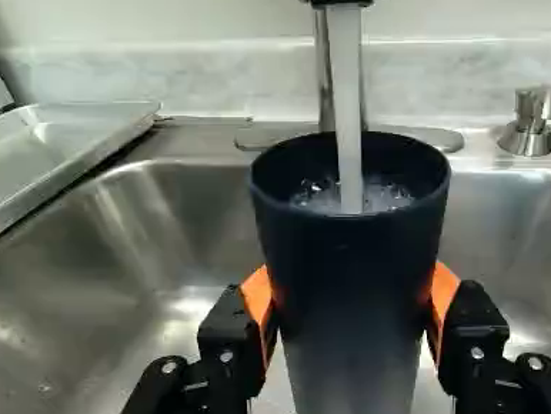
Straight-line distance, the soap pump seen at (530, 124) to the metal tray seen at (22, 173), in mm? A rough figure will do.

Roughly 545 mm

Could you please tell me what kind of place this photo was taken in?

It was taken at a stainless steel sink, with a pale wall or backsplash behind it.

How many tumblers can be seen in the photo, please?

There is one tumbler in the photo.

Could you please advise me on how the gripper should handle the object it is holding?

Please keep the dark tumbler upright and grip it firmly but gently, as water is running into it and could spill.

